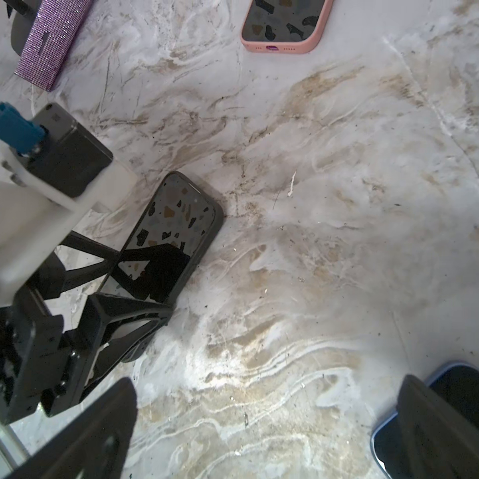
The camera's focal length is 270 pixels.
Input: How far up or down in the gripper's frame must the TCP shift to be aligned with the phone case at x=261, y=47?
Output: The up/down move of the end effector in its own frame that lines it up with the phone case at x=261, y=47 is 12.0 cm up.
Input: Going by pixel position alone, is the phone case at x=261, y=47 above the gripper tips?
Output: Yes.
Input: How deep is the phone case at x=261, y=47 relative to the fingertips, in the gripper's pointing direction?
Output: The gripper's remaining advance to be level with the phone case at x=261, y=47 is 21.1 cm.
